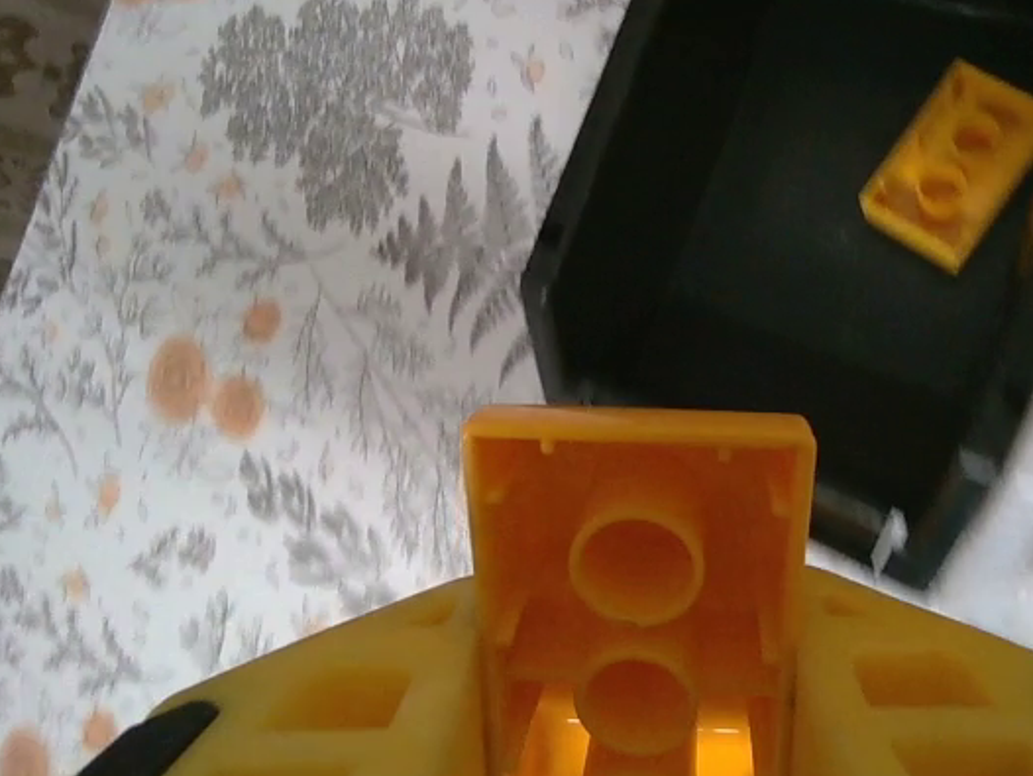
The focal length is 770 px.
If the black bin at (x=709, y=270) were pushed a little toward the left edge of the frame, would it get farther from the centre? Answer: no
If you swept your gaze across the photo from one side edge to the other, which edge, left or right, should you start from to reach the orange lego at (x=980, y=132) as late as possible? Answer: left
